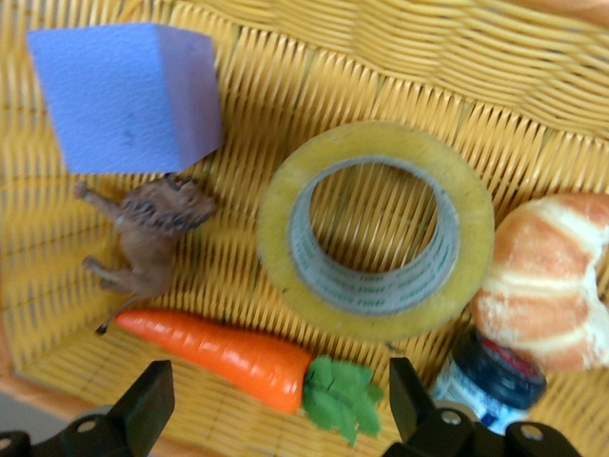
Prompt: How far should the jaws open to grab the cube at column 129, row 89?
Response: Around 0.082 metres, I'd say.

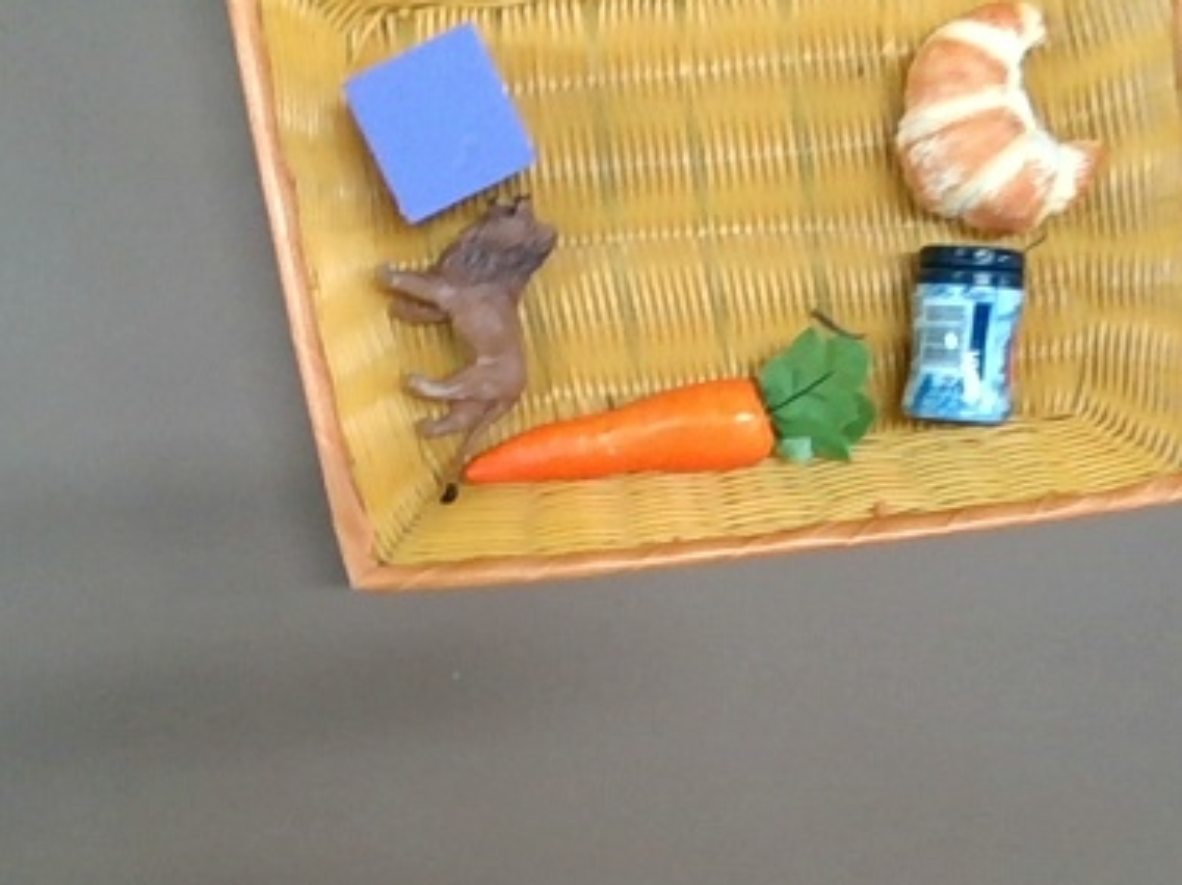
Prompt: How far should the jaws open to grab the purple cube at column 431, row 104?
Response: Around 0.060 metres, I'd say.

